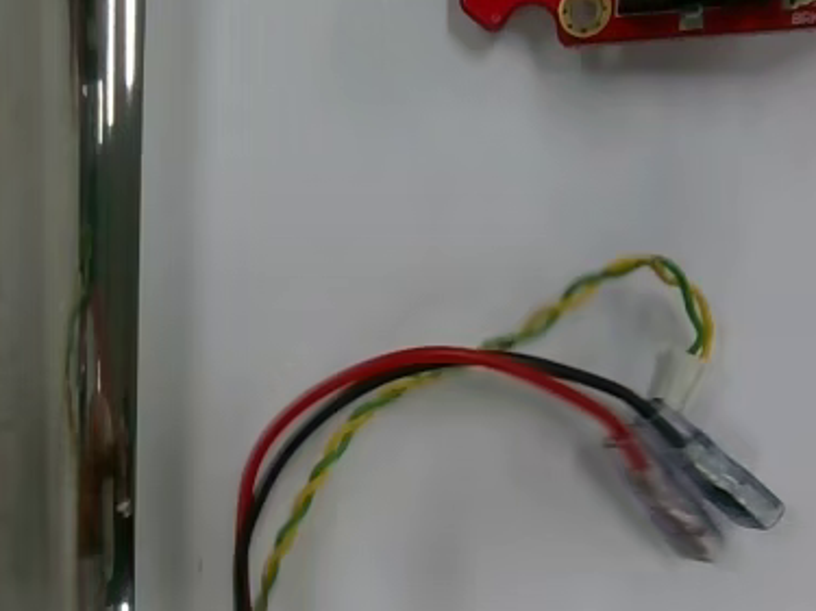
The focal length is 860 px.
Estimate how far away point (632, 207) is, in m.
0.112
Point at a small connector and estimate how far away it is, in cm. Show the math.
Pixel: (714, 472)
Opposite edges: (664, 431), (773, 524)
Size in pixels = √((773 - 664)² + (524 - 431)²) = 143 px
Real size ≈ 2.0 cm
Depth = focal length × real size / size in pixels = 860 × 2.0 / 143 = 12.0 cm
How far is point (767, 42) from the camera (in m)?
0.106
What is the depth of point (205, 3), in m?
0.112
